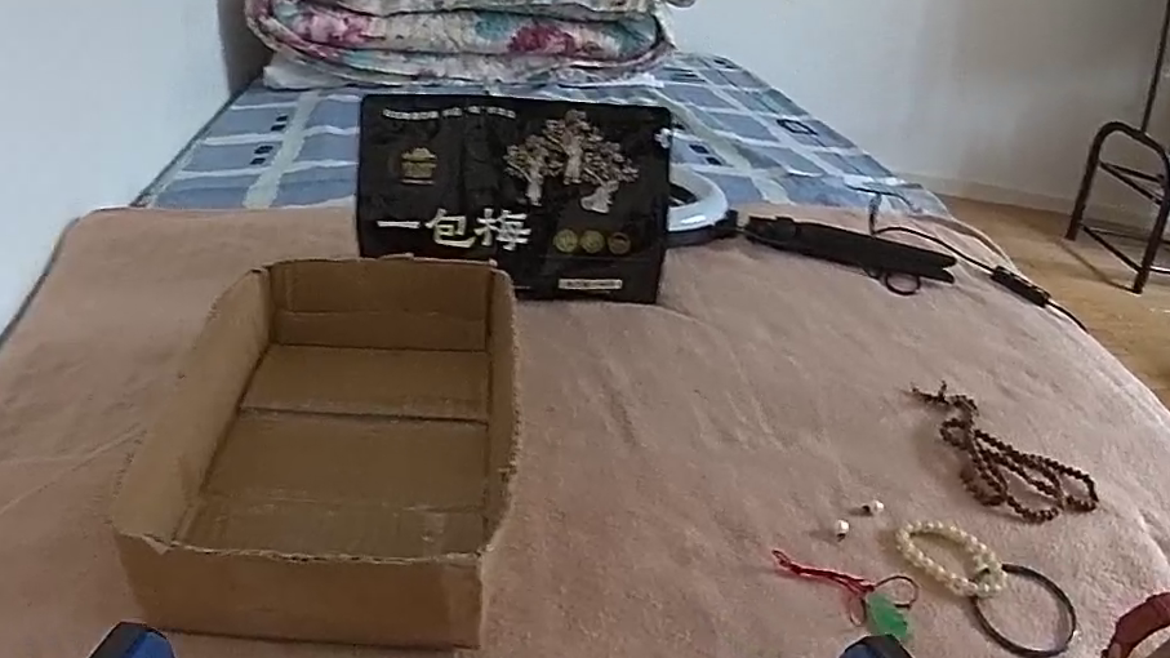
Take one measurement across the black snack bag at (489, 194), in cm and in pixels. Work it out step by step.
True size ≈ 23.6 cm
Opposite edges: (355, 186), (670, 205)
Apparent size = sqrt((670 - 355)^2 + (205 - 186)^2) = 316 px
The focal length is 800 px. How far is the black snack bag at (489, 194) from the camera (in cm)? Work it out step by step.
Depth = focal length * true size / apparent size = 800 * 23.6 / 316 = 59.7 cm
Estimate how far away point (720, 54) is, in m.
1.72
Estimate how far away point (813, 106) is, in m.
1.80
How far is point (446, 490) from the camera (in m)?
0.42
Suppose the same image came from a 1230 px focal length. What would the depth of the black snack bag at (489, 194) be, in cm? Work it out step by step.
Depth = focal length * true size / apparent size = 1230 * 23.6 / 316 = 91.9 cm
